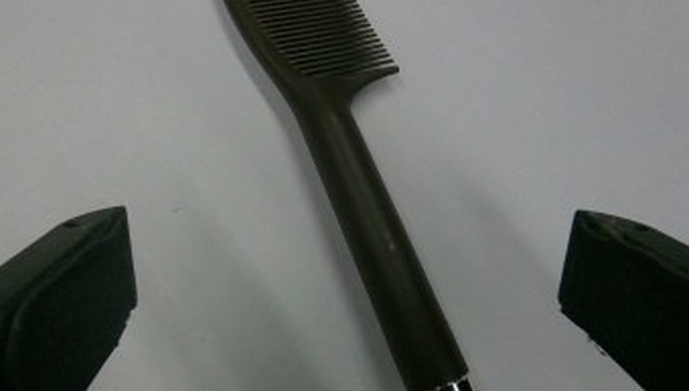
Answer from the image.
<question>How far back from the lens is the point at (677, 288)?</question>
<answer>7.2 centimetres</answer>
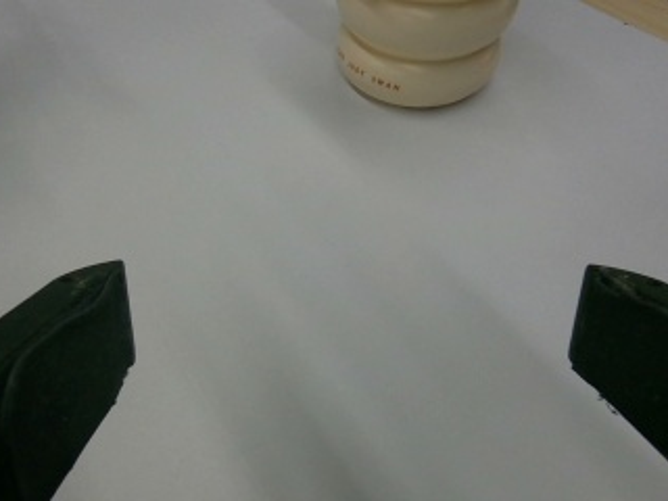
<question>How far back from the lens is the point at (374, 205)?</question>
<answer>24.2 centimetres</answer>
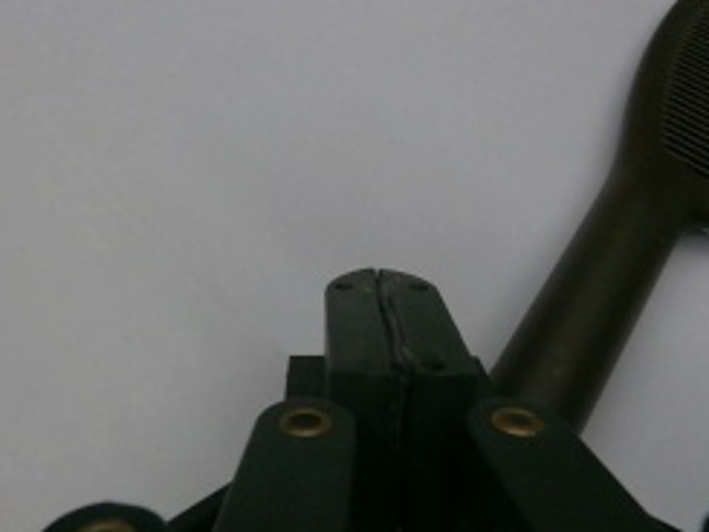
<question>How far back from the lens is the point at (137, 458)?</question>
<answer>11.9 centimetres</answer>
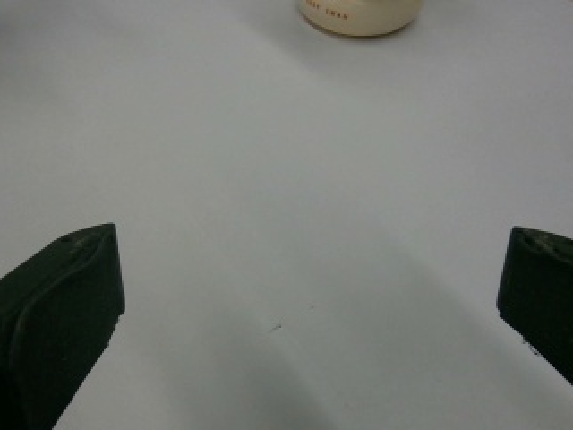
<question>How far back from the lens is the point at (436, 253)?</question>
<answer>19.7 centimetres</answer>
